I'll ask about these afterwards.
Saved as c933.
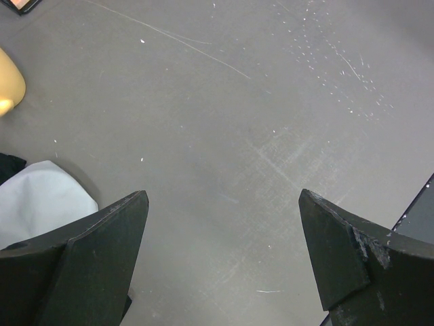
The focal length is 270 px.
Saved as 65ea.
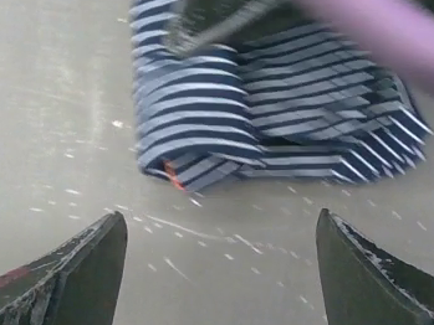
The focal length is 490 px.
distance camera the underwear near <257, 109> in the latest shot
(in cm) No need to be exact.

23 centimeters

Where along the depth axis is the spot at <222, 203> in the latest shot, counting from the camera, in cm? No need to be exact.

25 centimeters

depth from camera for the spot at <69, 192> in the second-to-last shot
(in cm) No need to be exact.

28 centimeters

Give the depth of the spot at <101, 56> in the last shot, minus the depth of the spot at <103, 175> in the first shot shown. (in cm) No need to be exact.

-6 centimeters

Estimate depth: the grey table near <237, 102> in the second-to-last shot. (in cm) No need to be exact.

34 centimeters

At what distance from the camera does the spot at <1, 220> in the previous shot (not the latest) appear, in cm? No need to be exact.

24 centimeters

